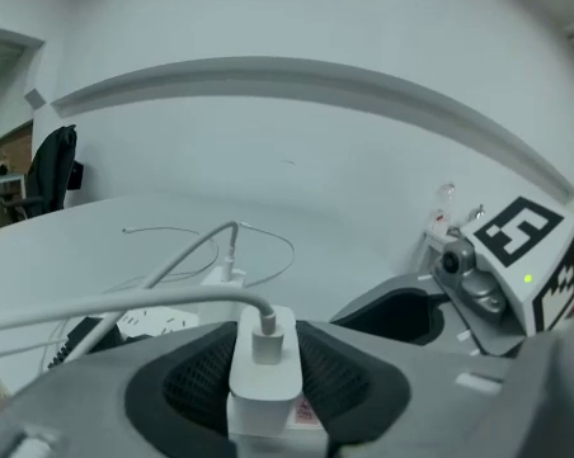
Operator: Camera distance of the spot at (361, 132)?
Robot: About 97.0 centimeters
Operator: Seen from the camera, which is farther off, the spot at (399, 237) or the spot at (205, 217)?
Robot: The spot at (399, 237)
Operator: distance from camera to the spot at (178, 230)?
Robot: About 44.7 centimeters
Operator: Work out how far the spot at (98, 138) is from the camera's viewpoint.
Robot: About 108.9 centimeters
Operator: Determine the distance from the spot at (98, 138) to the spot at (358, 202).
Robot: About 208.1 centimeters
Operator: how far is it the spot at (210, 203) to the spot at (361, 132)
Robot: About 87.4 centimeters
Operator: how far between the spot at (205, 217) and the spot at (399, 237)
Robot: About 109.7 centimeters
